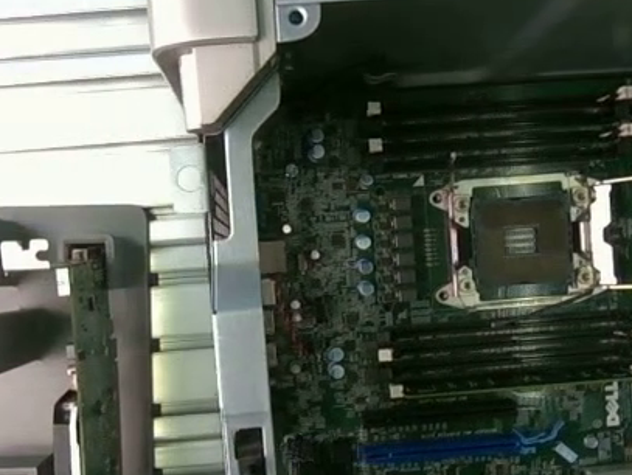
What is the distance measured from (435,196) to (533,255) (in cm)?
6.6

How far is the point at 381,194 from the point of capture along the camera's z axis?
1.162ft

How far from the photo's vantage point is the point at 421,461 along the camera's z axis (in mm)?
350

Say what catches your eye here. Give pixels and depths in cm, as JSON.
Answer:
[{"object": "gpu", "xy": [90, 398], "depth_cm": 29.0}, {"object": "open CPU socket", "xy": [522, 233], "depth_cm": 35.7}]

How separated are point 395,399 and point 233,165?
0.628 feet

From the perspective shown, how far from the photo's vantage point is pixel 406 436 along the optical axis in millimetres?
349

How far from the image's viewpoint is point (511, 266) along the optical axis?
356 millimetres

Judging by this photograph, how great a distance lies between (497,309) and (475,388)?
1.86 inches

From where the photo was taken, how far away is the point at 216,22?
20.3cm

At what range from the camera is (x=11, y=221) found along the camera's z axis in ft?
1.157

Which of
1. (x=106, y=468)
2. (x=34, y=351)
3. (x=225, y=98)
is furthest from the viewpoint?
(x=34, y=351)

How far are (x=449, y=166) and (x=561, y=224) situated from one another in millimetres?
72

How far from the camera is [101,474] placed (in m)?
0.301

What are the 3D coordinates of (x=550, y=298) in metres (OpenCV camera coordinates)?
(0.135, 0.036, 0.357)

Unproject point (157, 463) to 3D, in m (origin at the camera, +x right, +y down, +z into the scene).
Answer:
(-0.096, 0.138, 0.360)

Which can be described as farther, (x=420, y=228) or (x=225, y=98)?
(x=420, y=228)

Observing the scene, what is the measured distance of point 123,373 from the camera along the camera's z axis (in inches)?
13.99
